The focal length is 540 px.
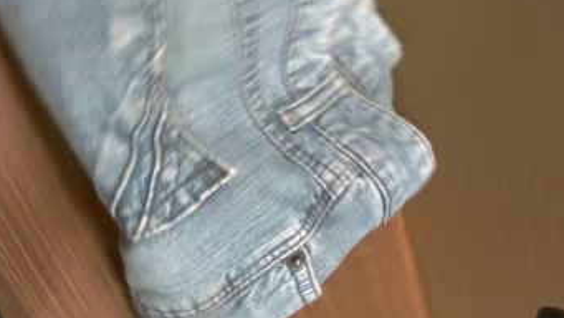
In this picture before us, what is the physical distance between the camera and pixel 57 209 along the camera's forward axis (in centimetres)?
23.9

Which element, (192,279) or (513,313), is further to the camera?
(513,313)

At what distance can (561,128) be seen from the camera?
276 millimetres

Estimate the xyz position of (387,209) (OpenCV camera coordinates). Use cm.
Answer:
(5.0, 2.4, 25.7)

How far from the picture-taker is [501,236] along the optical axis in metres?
0.337

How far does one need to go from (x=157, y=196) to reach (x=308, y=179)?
2.65 inches

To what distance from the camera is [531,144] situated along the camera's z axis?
0.962 feet

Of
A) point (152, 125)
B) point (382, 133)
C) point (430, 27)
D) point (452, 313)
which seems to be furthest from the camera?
point (452, 313)

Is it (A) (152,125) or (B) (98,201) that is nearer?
(A) (152,125)

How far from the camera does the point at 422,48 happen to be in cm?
32.0

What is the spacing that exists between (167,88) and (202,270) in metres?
0.081

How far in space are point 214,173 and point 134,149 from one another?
1.43 inches

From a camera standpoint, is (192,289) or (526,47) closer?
(192,289)

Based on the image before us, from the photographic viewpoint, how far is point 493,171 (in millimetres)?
320

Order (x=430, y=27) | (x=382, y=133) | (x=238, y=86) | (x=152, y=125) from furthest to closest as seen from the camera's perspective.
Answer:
(x=430, y=27) > (x=382, y=133) > (x=238, y=86) > (x=152, y=125)

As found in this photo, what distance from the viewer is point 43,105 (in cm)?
23.5

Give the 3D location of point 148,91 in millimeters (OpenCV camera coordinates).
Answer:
(-55, -27, 219)

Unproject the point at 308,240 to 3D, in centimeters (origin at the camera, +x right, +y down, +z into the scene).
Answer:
(1.2, 3.7, 24.5)

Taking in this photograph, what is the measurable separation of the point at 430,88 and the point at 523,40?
68 millimetres

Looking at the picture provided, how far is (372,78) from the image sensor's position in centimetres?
30.9

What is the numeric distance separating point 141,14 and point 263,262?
4.72 inches

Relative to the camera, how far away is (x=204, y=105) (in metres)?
0.234

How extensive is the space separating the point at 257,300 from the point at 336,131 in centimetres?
8.7
